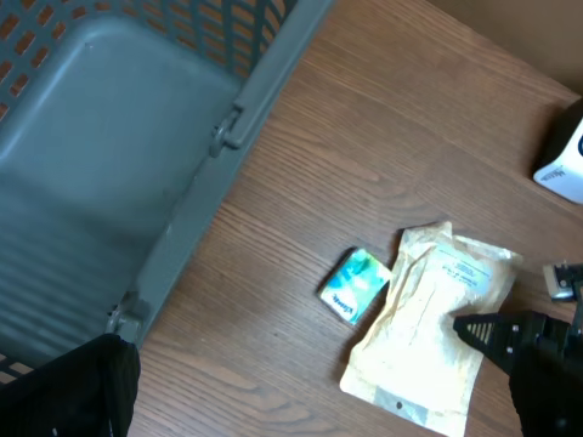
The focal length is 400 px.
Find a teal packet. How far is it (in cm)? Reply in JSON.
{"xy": [360, 278], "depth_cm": 44.0}
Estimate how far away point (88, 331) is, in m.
0.398
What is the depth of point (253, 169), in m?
0.469
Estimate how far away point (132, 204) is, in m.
0.419
